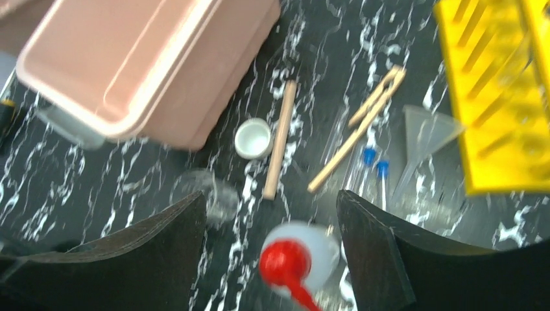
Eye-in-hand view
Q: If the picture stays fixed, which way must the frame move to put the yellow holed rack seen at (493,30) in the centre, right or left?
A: Right.
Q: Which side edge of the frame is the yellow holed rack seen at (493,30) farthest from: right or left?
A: Left.
